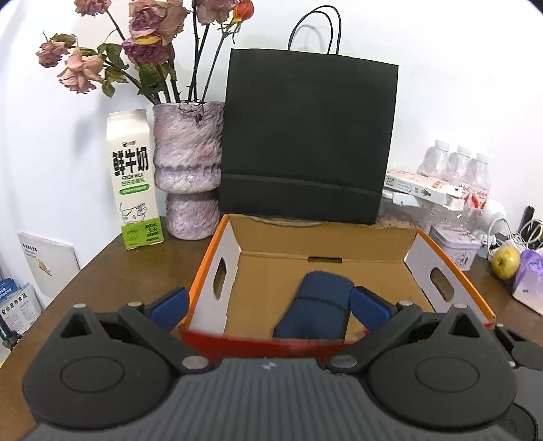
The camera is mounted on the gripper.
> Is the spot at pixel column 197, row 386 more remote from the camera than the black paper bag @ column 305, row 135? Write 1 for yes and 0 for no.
0
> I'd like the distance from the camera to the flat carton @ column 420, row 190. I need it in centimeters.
Around 35.8 cm.
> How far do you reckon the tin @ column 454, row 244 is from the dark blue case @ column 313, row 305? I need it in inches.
My estimate is 12.2 in.
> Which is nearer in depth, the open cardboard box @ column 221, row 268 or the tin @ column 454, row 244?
Pretty sure it's the open cardboard box.
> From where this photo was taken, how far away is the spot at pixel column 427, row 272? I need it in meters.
Looks like 0.344 m.
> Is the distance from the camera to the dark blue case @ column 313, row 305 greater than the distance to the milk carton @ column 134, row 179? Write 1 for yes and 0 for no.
0
